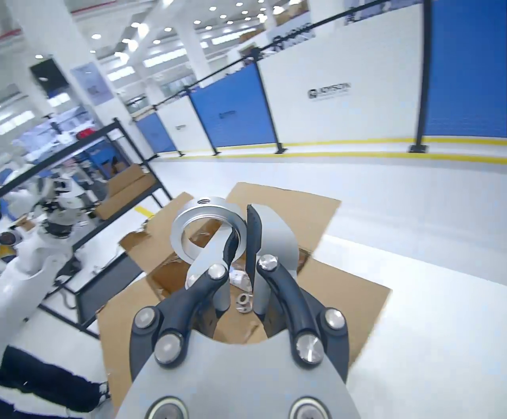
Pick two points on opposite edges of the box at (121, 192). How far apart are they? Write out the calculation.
Physical span ~ 13.2 cm
Edge pixels: (111, 178), (129, 202)
Span in the image = sqrt((129 - 111)**2 + (202 - 178)**2) = 30 px
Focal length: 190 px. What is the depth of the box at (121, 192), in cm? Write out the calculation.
Depth = focal length * physical span / span in the image = 190 * 13.2 / 30 = 83.6 cm
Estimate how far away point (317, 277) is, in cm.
28.9
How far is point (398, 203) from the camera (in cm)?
130.9
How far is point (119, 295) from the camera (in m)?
0.424
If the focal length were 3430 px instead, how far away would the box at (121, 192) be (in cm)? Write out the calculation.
Depth = focal length * physical span / span in the image = 3430 * 13.2 / 30 = 1509.2 cm
